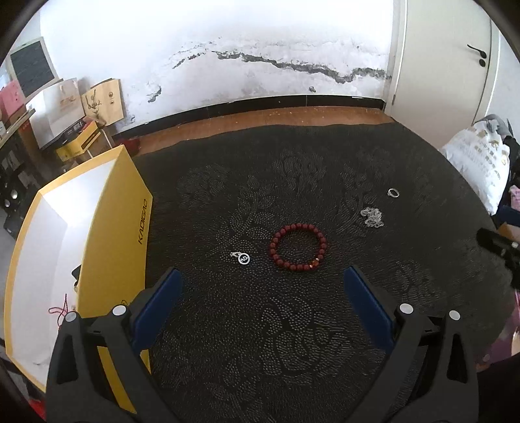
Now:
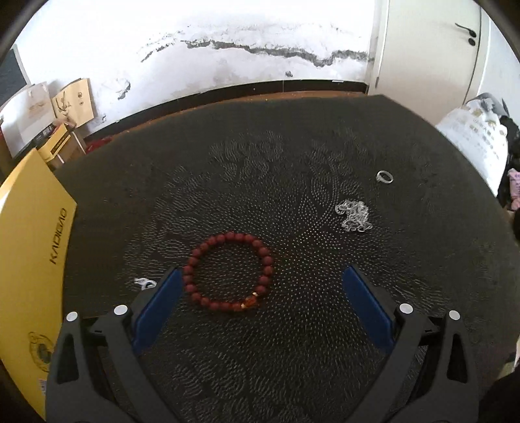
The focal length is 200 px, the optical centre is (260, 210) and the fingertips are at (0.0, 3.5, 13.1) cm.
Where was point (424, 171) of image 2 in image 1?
[424, 189]
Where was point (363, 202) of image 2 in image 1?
[378, 209]
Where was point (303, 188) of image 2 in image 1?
[340, 198]
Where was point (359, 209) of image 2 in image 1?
[375, 213]
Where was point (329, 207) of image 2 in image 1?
[357, 211]
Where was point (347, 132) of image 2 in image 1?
[368, 159]
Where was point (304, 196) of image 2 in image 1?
[341, 203]
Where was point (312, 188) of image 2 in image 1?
[346, 198]
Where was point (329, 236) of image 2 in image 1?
[357, 228]
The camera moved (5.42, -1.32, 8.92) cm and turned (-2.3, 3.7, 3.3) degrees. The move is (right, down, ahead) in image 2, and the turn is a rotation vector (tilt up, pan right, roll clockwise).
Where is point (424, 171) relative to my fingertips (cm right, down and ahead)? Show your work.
In image 1: (424, 189)
Lens distortion: too large to triangulate
Depth by eye ≈ 19.8 cm
Right of the camera ≈ 22.3 cm
Down from the camera ≈ -5.3 cm
From the fingertips = (right, down, depth) − fingertips = (22.3, -5.3, 19.8) − (0.0, 3.5, 13.1) = (22.3, -8.8, 6.7) cm
Between the fingers? no
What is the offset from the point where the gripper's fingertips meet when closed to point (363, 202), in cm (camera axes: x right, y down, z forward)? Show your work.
In image 1: (378, 209)
Lens distortion: too large to triangulate
Depth by eye ≈ 17.1 cm
Right of the camera ≈ 9.7 cm
Down from the camera ≈ -0.7 cm
From the fingertips = (right, down, depth) − fingertips = (9.7, -0.7, 17.1) − (0.0, 3.5, 13.1) = (9.7, -4.2, 4.0) cm
Between the fingers? no
